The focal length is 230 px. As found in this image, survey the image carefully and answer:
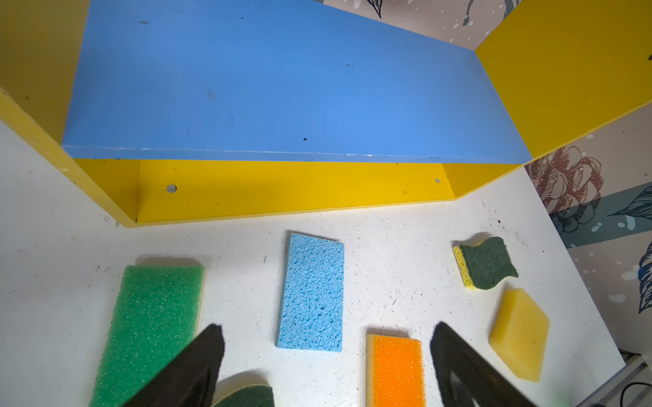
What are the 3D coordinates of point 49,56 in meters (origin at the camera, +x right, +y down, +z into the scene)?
(-0.151, -0.075, 0.127)

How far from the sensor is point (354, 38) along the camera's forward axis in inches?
10.93

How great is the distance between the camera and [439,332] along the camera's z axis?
0.296ft

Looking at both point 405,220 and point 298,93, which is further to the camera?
point 405,220

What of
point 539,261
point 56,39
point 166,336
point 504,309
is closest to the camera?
point 56,39

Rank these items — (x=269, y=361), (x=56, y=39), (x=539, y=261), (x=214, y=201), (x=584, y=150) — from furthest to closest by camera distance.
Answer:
(x=584, y=150), (x=539, y=261), (x=214, y=201), (x=269, y=361), (x=56, y=39)

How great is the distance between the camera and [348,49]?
0.266m

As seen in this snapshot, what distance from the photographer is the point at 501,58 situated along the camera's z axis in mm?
360

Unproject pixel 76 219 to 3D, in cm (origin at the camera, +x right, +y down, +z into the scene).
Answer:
(-25.2, 1.5, 23.7)

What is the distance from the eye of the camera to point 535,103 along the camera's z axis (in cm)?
32.4

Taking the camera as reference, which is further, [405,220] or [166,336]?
[405,220]

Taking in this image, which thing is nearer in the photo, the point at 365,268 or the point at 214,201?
the point at 214,201

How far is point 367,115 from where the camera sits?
237mm

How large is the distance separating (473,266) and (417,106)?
26.3 centimetres

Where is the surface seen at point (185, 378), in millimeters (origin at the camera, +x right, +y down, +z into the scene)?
(-42, 49, 71)

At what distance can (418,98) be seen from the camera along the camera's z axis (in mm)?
281

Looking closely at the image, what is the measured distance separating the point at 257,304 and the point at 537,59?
47.4 centimetres

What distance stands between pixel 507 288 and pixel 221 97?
52.3cm

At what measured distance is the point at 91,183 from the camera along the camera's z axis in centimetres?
16.8

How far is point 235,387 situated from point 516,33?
0.557 metres

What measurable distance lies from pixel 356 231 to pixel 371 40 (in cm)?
23.9

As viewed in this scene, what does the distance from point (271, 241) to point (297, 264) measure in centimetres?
4.4

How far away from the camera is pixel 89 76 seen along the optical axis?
15.3 centimetres
